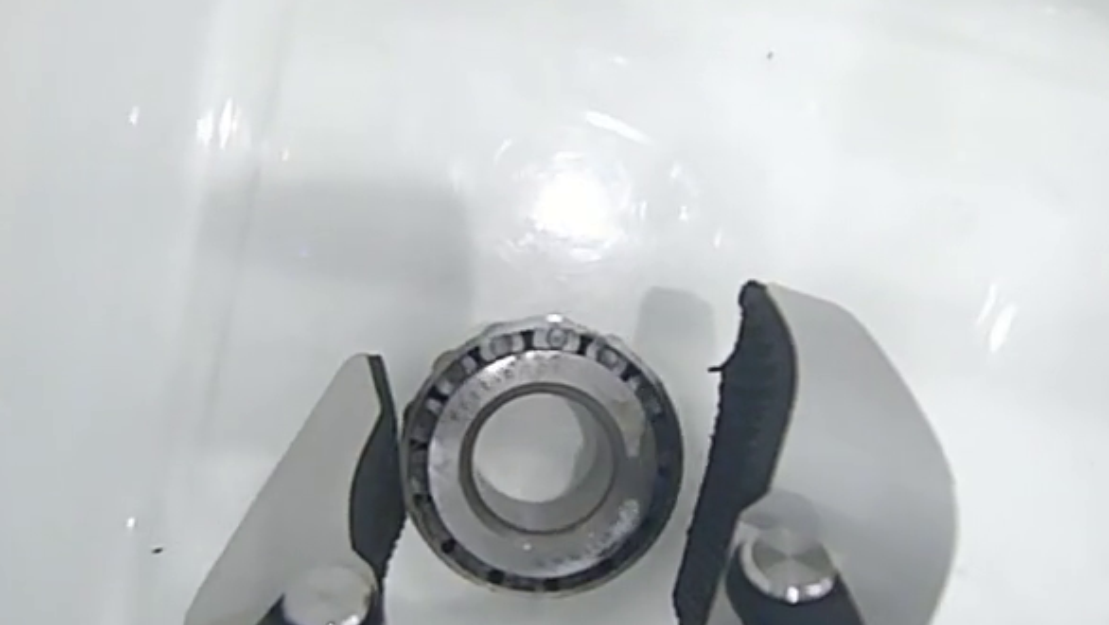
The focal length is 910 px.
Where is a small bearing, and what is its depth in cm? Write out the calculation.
Position in the image: (540, 483)
Opposite edges: (544, 321), (544, 593)
Apparent size = 593 - 321 = 272 px
Actual size ≈ 3.7 cm
Depth = focal length × actual size / apparent size = 910 × 3.7 / 272 = 12.4 cm
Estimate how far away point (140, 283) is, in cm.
13.1
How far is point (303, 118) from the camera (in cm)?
12.9
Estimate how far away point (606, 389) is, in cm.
12.1
